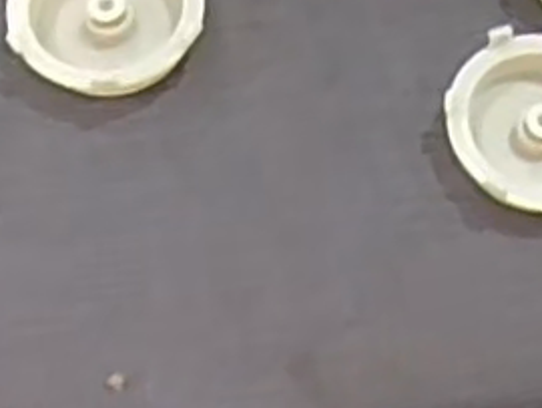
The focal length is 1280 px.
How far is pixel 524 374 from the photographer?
14.23 inches

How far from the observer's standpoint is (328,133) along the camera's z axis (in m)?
0.392

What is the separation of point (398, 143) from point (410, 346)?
65 millimetres

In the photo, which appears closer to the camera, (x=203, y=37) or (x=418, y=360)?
(x=418, y=360)

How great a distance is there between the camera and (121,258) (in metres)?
0.377

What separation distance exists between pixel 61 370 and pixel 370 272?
3.61 inches

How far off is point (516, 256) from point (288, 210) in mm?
70

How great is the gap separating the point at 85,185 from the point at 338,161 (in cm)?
7.6

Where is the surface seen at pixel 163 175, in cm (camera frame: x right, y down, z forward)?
(-3.2, -0.8, 38.6)

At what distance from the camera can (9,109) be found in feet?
1.305

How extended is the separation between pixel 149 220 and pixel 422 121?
8.9cm

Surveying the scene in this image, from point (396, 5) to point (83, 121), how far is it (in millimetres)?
107

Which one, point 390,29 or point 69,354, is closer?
point 69,354

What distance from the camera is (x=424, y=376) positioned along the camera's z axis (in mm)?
361

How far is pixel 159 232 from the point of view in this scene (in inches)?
14.95

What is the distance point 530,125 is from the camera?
0.381 m

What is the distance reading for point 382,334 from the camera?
1.200ft

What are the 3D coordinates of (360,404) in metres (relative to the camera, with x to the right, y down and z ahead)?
(0.025, 0.056, 0.359)

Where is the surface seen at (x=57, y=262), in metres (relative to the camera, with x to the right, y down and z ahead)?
(-0.062, 0.017, 0.378)

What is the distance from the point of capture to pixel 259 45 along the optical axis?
0.402m
